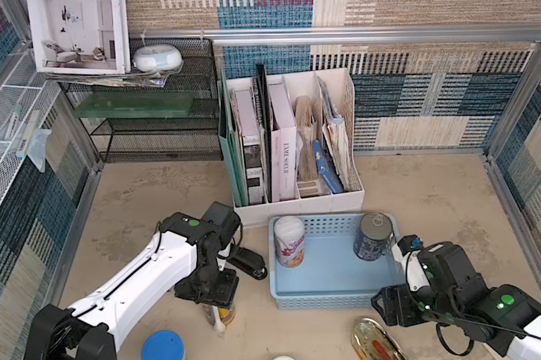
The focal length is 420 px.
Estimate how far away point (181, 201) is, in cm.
113.9
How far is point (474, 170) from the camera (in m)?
1.216
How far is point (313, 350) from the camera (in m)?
0.877
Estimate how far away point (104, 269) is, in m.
1.009
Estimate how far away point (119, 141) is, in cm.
120.7
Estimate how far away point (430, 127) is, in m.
1.216
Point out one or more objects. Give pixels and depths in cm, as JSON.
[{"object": "white round device", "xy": [155, 57], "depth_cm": 86.9}, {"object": "black wire shelf rack", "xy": [167, 110], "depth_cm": 95.7}, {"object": "green folder", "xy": [228, 142], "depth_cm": 84.3}, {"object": "green cutting mat", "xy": [161, 105], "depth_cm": 103.1}, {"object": "pink book", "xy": [283, 181], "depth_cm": 104.7}]
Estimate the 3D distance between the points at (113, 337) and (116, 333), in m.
0.018
